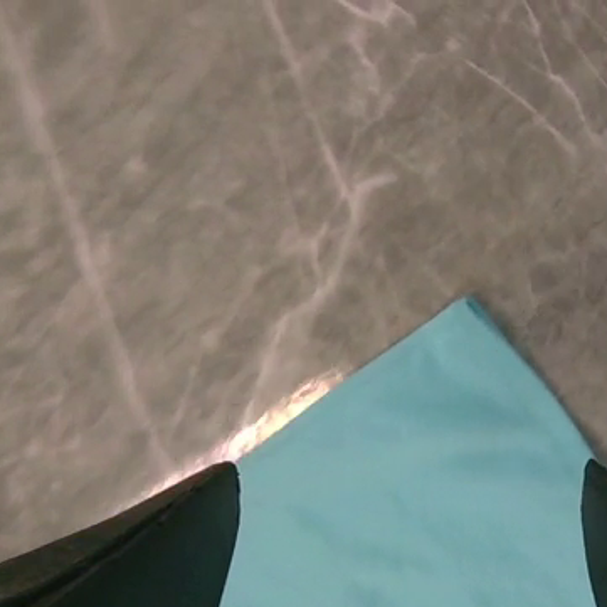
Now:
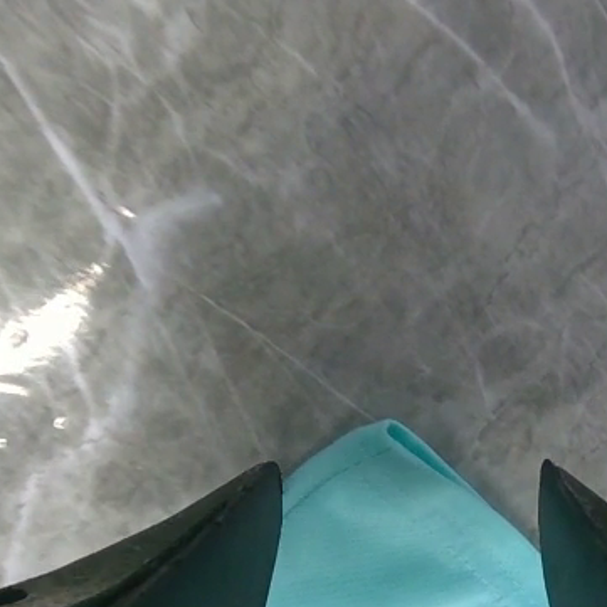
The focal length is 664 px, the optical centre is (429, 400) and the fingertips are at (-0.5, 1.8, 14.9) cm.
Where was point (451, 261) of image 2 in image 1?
[514, 217]
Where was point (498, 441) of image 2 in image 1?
[539, 330]
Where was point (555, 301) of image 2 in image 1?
[577, 245]
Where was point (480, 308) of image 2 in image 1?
[530, 245]
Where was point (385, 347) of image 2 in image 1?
[474, 263]
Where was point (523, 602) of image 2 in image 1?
[555, 447]
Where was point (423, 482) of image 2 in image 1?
[489, 344]
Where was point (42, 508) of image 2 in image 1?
[286, 335]
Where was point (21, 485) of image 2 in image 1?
[279, 319]
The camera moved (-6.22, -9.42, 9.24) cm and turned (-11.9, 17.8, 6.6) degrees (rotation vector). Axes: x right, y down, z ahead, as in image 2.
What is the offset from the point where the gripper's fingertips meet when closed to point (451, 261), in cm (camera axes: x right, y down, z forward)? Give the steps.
Same point in image 1: (514, 217)
Lens distortion: small
With the camera's turn undone = (514, 217) rotated by (11.9, -17.8, -6.6) degrees = (271, 55)
Parallax in y = 55 - 261 = -206 px
Pixels from centre = 55 - 400 = -345 px
Depth = (focal length · move down - pixels from centre · move ahead) / parallax = (664 · (-9.42) - (-345) · 9.24) / (-206) = (-6254.88 - (-3187.8)) / (-206) = -3067.08 / (-206) = 14.9 cm
Right of the camera = (x - centre x) · depth / focal length = (451 - 429) · 14.9 / 664 = 0.5 cm
Down from the camera = (y - centre y) · depth / focal length = (261 - 400) · 14.9 / 664 = -3.1 cm
From the fingertips = (right, down, depth) - fingertips = (0.5, -3.1, 14.9) - (-0.5, 1.8, 14.9) = (1.0, -4.9, 0.0) cm
Between the fingers? no
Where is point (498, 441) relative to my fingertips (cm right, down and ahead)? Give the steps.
Same point in image 1: (539, 330)
Lens distortion: small
With the camera's turn undone = (539, 330) rotated by (11.9, -17.8, -6.6) degrees = (313, 184)
Parallax in y = 184 - 441 = -257 px
Pixels from centre = 184 - 400 = -216 px
Depth = (focal length · move down - pixels from centre · move ahead) / parallax = (664 · (-9.42) - (-216) · 9.24) / (-257) = (-6254.88 - (-1995.84)) / (-257) = -4259.04 / (-257) = 16.6 cm
Right of the camera = (x - centre x) · depth / focal length = (498 - 429) · 16.6 / 664 = 1.7 cm
Down from the camera = (y - centre y) · depth / focal length = (441 - 400) · 16.6 / 664 = 1.0 cm
From the fingertips = (right, down, depth) - fingertips = (1.7, 1.0, 16.6) - (-0.5, 1.8, 14.9) = (2.2, -0.8, 1.7) cm
Between the fingers? no
